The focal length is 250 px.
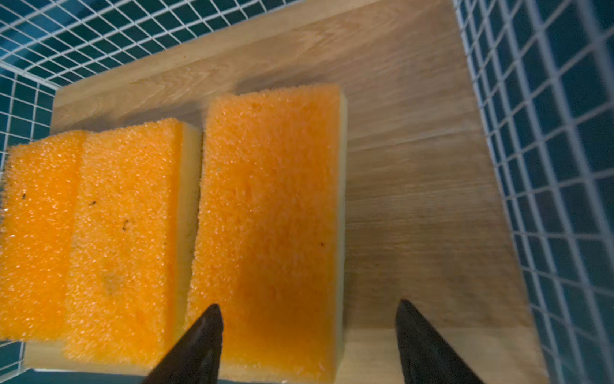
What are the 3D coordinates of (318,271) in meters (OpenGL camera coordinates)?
(0.005, -0.031, -0.107)

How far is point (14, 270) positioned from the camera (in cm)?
15.1

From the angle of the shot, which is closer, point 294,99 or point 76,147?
point 294,99

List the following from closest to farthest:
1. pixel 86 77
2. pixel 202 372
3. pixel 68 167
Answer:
pixel 202 372
pixel 68 167
pixel 86 77

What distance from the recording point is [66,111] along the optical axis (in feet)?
0.64

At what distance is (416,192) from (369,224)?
26mm

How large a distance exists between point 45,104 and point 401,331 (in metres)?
0.31

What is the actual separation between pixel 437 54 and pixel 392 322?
0.12m

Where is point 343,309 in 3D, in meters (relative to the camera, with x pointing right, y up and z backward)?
(0.018, -0.053, -0.123)

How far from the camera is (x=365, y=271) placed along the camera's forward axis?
122mm

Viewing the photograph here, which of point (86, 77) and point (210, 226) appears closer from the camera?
point (210, 226)

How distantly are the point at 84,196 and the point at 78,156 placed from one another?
0.03m

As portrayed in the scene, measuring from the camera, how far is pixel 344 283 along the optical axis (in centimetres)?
12.4

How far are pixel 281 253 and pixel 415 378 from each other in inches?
2.48

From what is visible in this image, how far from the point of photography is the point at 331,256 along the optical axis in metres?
0.11

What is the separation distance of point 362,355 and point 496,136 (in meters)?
0.11

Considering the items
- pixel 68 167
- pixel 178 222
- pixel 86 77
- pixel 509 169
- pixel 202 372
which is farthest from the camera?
pixel 86 77

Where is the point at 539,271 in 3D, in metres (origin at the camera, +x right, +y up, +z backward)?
(0.090, -0.029, -0.099)

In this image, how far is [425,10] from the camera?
0.13 metres

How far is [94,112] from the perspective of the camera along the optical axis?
188 mm

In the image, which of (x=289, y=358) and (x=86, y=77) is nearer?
(x=289, y=358)

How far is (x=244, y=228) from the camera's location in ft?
0.38

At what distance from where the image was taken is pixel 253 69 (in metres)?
0.15
